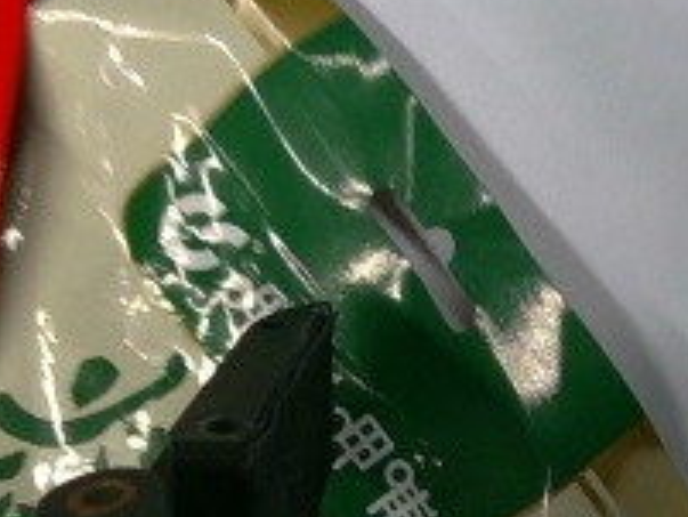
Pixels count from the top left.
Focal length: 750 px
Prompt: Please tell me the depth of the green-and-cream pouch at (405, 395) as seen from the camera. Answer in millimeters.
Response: 109 millimeters

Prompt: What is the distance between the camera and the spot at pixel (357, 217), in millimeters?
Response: 111 millimeters

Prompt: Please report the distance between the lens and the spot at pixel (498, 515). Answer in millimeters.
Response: 104 millimeters

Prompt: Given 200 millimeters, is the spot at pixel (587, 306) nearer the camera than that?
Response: Yes

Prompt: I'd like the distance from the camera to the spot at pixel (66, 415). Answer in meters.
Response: 0.120 meters

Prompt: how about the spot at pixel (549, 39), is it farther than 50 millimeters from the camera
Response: Yes

